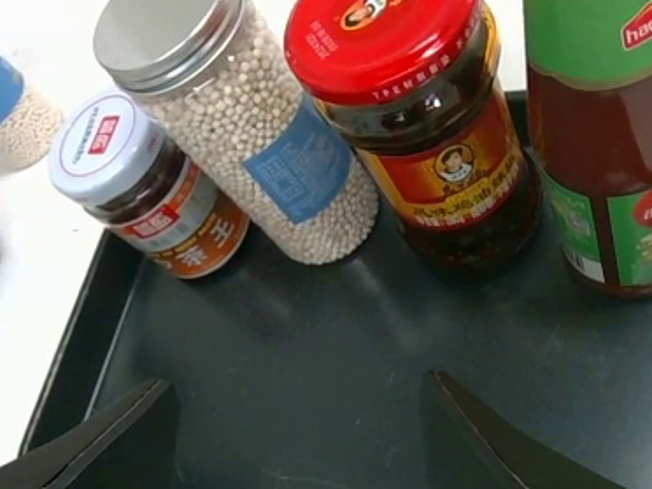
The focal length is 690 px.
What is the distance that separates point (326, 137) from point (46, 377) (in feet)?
0.67

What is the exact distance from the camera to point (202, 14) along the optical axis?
23.8 centimetres

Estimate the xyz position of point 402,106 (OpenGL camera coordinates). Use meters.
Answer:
(0.024, 0.042, -0.217)

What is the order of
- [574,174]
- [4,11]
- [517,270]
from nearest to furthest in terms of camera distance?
[574,174], [517,270], [4,11]

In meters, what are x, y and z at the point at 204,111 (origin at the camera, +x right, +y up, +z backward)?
(-0.045, 0.048, -0.257)

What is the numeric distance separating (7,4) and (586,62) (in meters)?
0.61

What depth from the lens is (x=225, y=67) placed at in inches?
9.78

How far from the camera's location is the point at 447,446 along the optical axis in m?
0.12

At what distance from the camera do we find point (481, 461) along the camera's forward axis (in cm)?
9.3

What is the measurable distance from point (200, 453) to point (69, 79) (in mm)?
339

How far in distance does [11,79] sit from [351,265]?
0.953ft

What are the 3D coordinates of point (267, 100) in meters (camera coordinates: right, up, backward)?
(-0.022, 0.054, -0.268)

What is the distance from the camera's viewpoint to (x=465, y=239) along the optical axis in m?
0.29

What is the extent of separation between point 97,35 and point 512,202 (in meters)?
0.17

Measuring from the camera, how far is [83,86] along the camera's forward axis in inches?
20.76

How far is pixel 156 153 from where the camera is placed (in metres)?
0.32

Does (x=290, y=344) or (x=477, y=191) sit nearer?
(x=477, y=191)

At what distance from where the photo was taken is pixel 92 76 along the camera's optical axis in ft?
1.74

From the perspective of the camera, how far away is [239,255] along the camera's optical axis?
0.38 meters

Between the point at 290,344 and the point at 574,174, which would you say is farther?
the point at 290,344

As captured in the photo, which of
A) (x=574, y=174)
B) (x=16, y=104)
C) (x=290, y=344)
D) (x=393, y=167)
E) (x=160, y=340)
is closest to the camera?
(x=574, y=174)

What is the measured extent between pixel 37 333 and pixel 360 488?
24.0 cm
